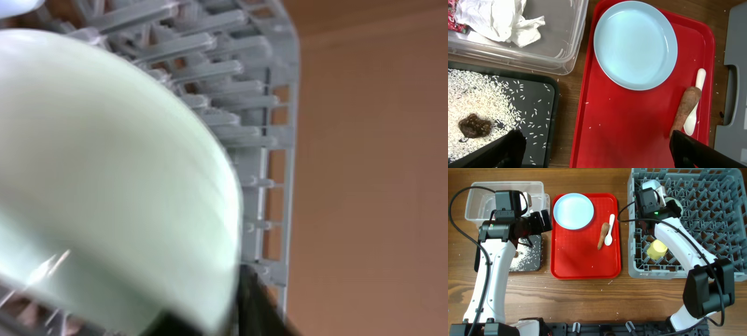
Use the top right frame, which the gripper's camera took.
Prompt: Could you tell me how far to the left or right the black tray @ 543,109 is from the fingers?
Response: Left: 9.8 centimeters.

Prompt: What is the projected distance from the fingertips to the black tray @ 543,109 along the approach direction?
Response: 15.8 centimeters.

